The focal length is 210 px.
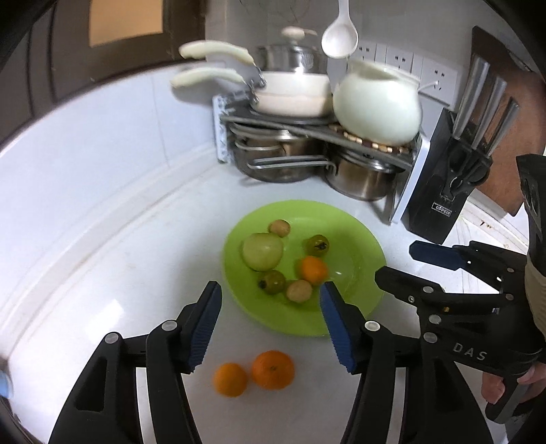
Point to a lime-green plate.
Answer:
(361, 259)

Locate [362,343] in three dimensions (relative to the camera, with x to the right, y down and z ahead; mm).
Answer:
(36, 44, 68)

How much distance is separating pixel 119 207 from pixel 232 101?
1.011ft

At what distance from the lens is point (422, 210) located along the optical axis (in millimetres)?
296

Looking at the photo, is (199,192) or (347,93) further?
(199,192)

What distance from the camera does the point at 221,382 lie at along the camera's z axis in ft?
0.494

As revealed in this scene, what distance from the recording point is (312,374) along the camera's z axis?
0.179 metres

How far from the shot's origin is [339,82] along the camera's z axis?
0.257 meters

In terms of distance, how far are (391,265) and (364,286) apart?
0.077 m

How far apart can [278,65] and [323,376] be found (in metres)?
0.457

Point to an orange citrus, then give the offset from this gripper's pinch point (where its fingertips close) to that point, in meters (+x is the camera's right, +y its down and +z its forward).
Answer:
[312,269], offset (0.048, 0.009, 0.107)

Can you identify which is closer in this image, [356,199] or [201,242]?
[201,242]

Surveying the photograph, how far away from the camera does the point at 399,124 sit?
9.08 inches

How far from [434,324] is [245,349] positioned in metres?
0.184

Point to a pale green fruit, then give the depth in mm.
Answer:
(262, 251), 239 mm

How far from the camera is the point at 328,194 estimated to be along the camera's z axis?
399 millimetres

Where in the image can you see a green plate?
(358, 300)

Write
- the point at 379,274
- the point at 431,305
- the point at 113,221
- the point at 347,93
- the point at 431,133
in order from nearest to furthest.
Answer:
the point at 431,305 → the point at 379,274 → the point at 347,93 → the point at 113,221 → the point at 431,133

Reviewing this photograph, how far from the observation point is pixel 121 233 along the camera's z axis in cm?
30.8

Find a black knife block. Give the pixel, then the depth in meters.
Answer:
(440, 191), 0.261 meters

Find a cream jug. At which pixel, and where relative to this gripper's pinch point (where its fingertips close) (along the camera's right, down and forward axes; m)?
(377, 106), offset (0.147, -0.208, 0.094)

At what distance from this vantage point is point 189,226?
32.5 cm

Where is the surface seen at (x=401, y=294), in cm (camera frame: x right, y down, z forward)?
(8.6, 4.1, 11.5)
